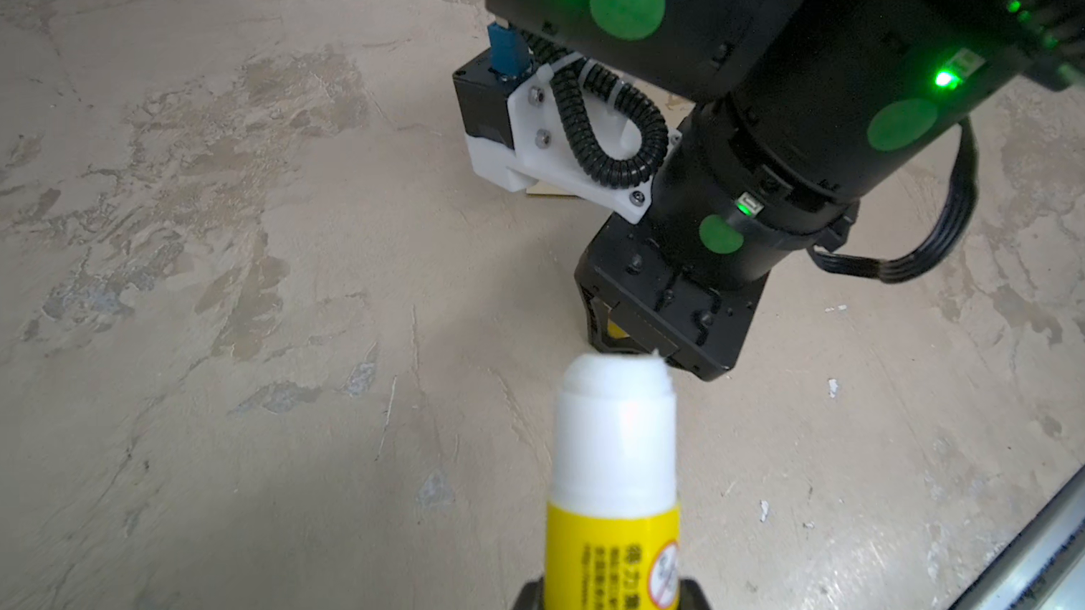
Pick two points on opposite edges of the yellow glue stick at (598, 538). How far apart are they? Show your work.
Physical size ≈ 2.2 cm
Edge pixels: (546, 538), (676, 538)
Apparent size = 676 − 546 = 130 px
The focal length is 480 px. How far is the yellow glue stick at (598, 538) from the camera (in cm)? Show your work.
Depth = focal length × physical size / apparent size = 480 × 2.2 / 130 = 8.1 cm
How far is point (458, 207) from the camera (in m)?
0.306
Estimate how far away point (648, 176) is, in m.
0.174
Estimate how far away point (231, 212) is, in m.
0.289
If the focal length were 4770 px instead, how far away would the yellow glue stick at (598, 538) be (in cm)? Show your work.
Depth = focal length × physical size / apparent size = 4770 × 2.2 / 130 = 80.7 cm
